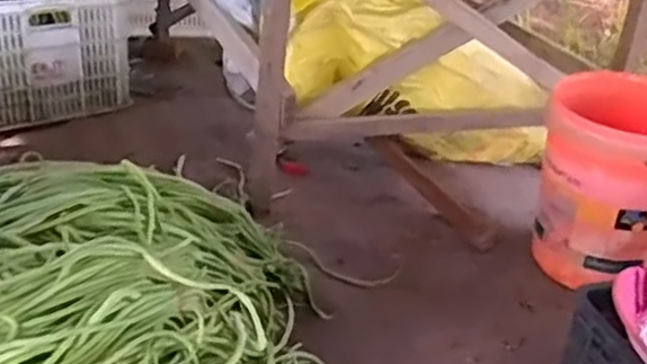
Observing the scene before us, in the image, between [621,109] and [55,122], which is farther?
[55,122]

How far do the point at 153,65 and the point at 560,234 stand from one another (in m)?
1.580

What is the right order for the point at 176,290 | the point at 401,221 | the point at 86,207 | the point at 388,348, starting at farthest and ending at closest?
the point at 401,221
the point at 388,348
the point at 86,207
the point at 176,290

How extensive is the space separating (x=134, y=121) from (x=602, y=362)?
58.85 inches

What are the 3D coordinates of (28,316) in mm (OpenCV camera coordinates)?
(-317, 145, 846)

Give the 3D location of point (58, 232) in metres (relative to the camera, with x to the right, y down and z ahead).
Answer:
(-0.367, 0.070, 1.079)

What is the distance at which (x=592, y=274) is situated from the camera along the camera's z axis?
4.859ft

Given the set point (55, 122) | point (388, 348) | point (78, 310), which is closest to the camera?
point (78, 310)

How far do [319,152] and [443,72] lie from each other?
0.451 m

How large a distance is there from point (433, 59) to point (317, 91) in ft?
0.924

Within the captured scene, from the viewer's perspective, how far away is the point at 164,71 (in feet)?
8.448

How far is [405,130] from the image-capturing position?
1.811m

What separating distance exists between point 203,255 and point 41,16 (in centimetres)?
93.7

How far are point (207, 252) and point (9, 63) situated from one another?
91.8cm

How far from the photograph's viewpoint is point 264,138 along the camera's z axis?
5.305 feet

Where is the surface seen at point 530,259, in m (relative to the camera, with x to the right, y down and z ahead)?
(0.430, 0.162, 1.530)

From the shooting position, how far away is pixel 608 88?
1.564m

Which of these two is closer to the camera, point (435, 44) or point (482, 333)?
point (482, 333)

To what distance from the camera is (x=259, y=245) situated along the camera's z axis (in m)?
1.448

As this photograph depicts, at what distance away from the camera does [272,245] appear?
57.81 inches

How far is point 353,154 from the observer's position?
2009 mm

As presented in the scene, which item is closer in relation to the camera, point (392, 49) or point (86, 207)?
point (86, 207)

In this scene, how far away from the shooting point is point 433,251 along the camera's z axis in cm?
156.8
